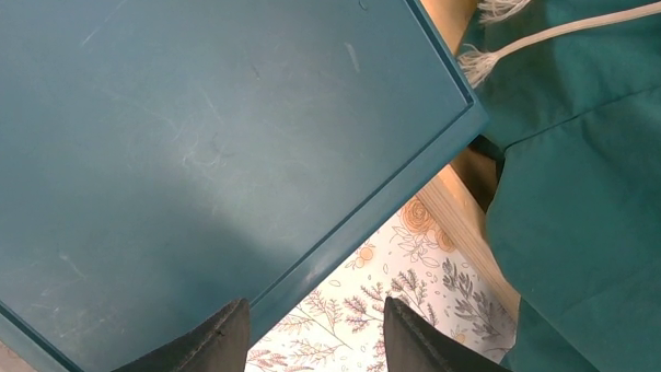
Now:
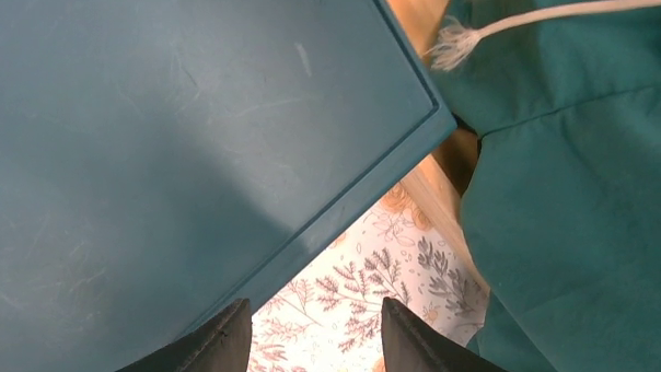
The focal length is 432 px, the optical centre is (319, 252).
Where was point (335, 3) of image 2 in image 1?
[379, 11]
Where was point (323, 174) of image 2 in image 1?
[370, 162]
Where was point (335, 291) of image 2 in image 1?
[363, 312]
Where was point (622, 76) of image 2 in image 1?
[636, 77]
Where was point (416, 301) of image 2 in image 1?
[443, 324]
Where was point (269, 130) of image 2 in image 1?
[322, 119]
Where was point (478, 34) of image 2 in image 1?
[496, 55]
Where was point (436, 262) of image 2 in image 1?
[460, 283]
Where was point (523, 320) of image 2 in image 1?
[559, 323]
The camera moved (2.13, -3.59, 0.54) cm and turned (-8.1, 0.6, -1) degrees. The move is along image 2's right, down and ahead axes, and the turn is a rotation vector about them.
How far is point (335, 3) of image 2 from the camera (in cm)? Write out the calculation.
Same point in image 1: (379, 11)
Lens distortion: small
Corrected for the turn = (379, 11) rotated by (8.1, -0.6, 1) degrees = (385, -75)
Disparity in y = -75 - 3 = -78 px
Pixels from centre = -75 - 252 = -327 px
Depth = (focal length * move down - pixels from centre * move ahead) / disparity = (432 * (-3.59) - (-327) * 0.54) / (-78) = (-1550.88 - (-176.58)) / (-78) = -1374.3 / (-78) = 17.6 cm
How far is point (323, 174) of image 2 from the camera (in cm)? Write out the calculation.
Same point in image 1: (370, 162)
Lens distortion: small
Corrected for the turn = (370, 162) rotated by (8.1, -0.6, 1) degrees = (370, 97)
Disparity in y = 97 - 174 = -77 px
Pixels from centre = 97 - 252 = -155 px
Depth = (focal length * move down - pixels from centre * move ahead) / disparity = (432 * (-3.59) - (-155) * 0.54) / (-77) = (-1550.88 - (-83.7)) / (-77) = -1467.18 / (-77) = 19.1 cm
